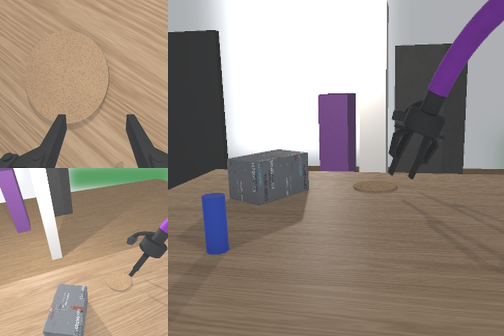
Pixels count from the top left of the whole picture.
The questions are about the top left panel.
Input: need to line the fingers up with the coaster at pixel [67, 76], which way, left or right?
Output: left
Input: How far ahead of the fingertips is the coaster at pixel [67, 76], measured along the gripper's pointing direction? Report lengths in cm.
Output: ~4.5cm
